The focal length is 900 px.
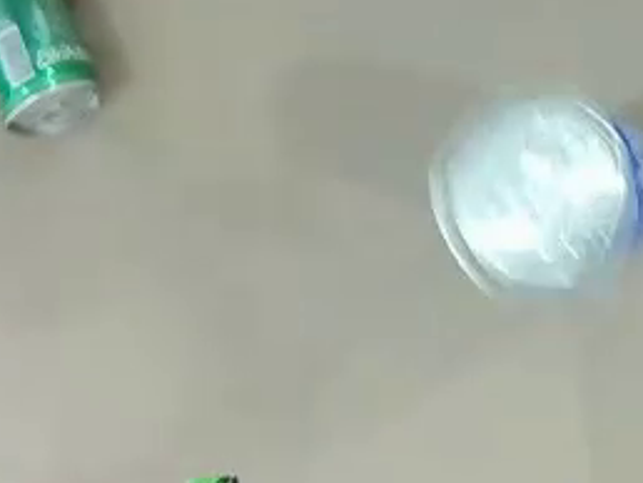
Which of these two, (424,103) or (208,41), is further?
(208,41)

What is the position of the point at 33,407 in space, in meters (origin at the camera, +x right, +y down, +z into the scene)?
(-0.159, 0.091, 0.473)

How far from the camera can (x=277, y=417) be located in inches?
15.74

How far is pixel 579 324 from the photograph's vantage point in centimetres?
33.3

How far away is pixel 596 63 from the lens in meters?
0.322

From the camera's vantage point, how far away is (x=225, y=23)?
39.7 cm

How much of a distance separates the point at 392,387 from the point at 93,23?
230 millimetres

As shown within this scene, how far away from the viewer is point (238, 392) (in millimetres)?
408

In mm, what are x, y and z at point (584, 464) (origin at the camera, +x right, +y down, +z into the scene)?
(101, 88, 336)

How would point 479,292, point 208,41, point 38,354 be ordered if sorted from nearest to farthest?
point 479,292 → point 208,41 → point 38,354

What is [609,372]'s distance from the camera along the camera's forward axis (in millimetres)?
329

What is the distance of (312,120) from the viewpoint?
38.0 cm

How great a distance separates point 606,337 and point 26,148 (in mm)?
308

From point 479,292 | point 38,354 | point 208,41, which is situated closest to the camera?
point 479,292

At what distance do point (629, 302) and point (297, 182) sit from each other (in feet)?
0.484

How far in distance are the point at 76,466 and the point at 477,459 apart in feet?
0.735

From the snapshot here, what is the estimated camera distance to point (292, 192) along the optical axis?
1.268ft

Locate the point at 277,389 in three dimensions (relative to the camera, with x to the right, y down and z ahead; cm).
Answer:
(-2.0, 6.6, 39.8)

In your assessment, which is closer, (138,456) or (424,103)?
(424,103)

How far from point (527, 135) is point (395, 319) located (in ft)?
0.535

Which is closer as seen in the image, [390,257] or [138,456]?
[390,257]

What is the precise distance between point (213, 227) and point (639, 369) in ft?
0.642

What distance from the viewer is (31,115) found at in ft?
1.368
